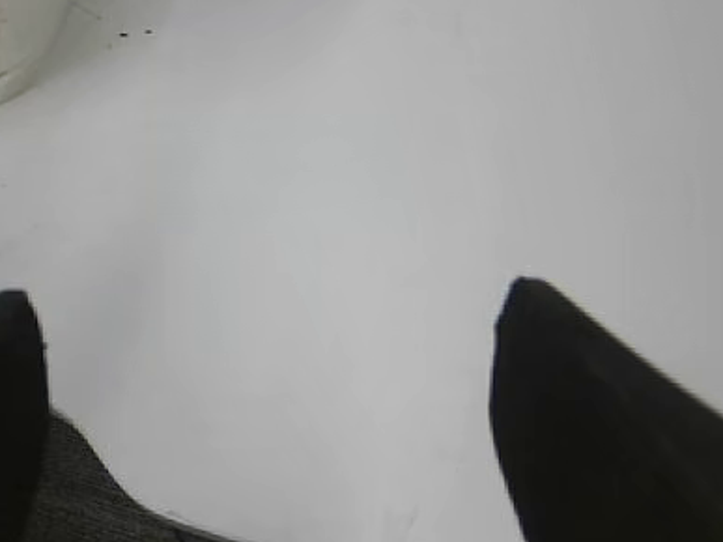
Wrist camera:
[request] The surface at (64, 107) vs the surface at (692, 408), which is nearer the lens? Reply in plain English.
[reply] The surface at (692, 408) is closer.
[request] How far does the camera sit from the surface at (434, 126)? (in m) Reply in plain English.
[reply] Roughly 0.392 meters.
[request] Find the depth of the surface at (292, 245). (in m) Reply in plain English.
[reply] Somewhere near 0.369 meters.
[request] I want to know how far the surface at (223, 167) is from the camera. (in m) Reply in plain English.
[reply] Roughly 0.383 meters from the viewpoint.
